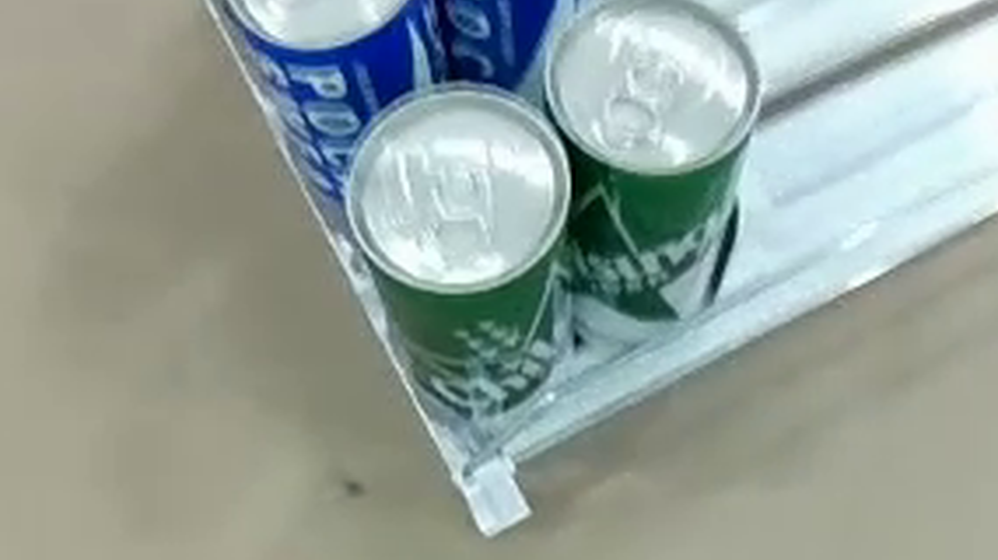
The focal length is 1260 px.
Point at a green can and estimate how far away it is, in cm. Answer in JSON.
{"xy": [460, 190], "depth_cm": 28.8}
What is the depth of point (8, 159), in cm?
45.7
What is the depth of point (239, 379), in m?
0.430
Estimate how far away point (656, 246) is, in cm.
32.8
